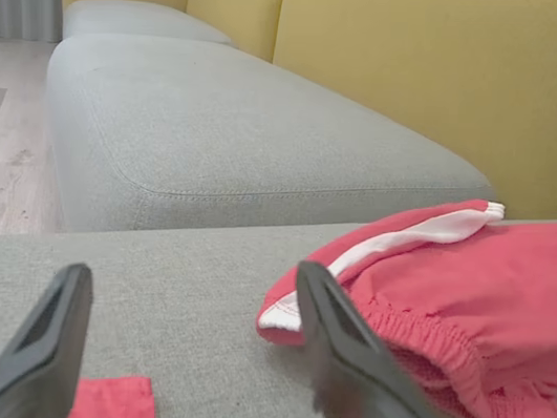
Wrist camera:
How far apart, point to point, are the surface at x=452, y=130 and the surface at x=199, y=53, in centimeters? 59.8
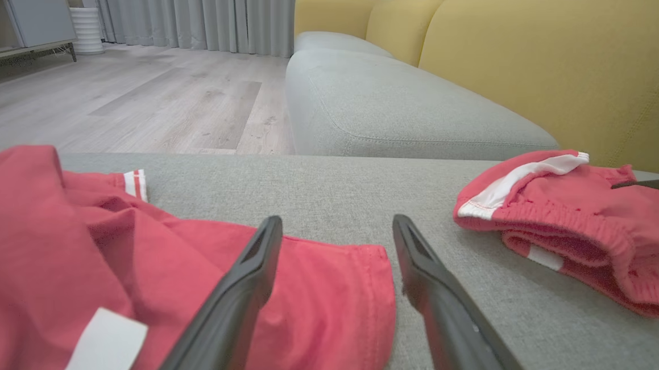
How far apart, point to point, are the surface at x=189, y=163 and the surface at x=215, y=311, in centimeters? 23.1
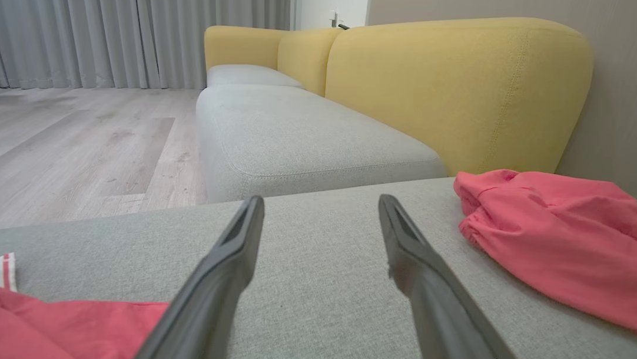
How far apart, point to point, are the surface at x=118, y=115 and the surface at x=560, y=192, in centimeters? 247.9
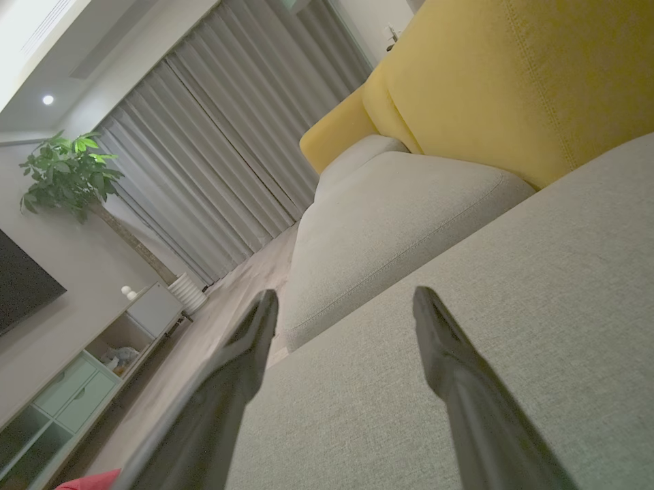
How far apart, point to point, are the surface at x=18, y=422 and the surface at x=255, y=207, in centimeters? 262.9
